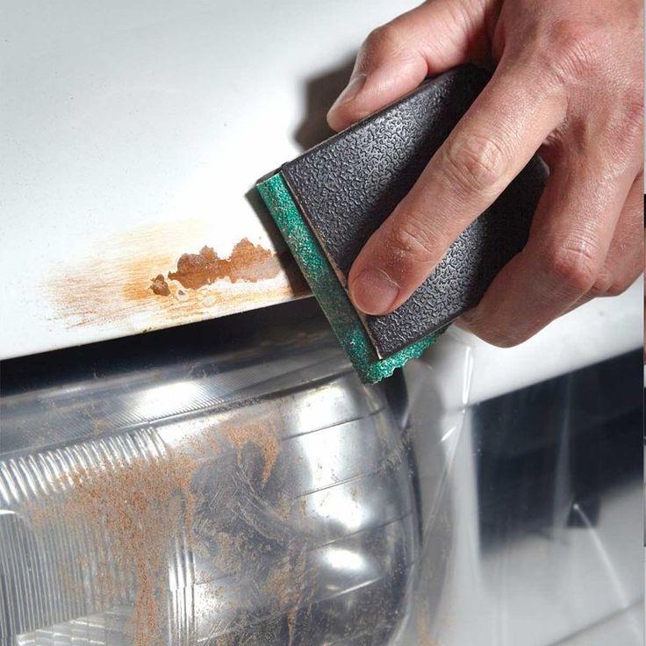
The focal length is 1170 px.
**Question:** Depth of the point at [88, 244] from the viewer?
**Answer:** 33.2 centimetres

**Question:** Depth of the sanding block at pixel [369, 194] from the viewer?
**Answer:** 35.3 centimetres

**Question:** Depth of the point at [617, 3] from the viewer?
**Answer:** 38.3 centimetres

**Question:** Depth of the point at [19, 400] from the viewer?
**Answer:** 34.9 centimetres

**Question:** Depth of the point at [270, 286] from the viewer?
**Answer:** 35.7 centimetres

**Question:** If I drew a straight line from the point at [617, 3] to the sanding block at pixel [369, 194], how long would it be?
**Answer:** 10.9 centimetres

